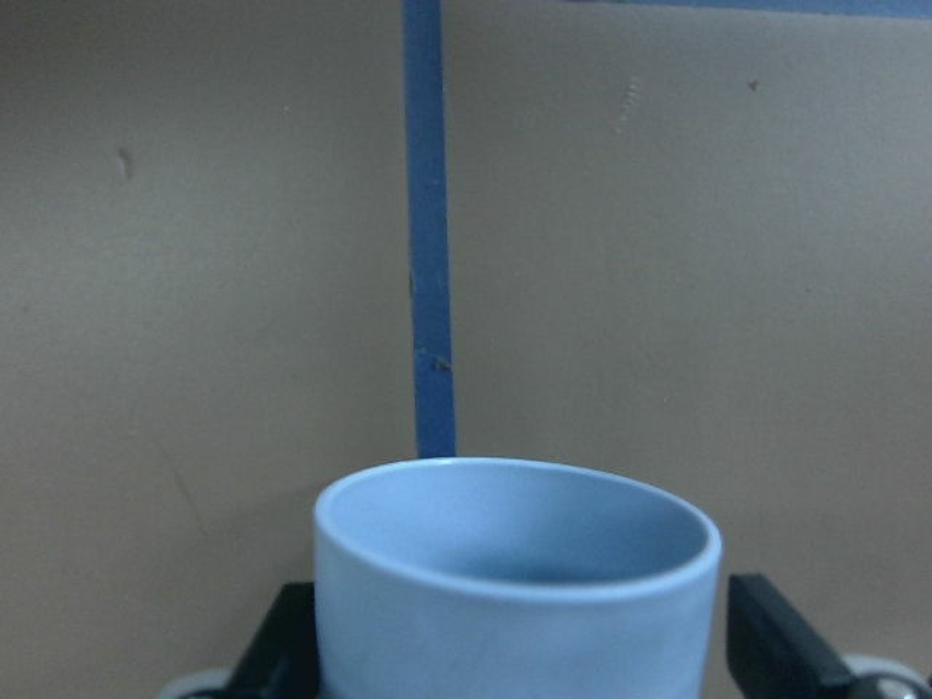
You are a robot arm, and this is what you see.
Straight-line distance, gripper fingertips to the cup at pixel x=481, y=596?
roughly 5.1 cm
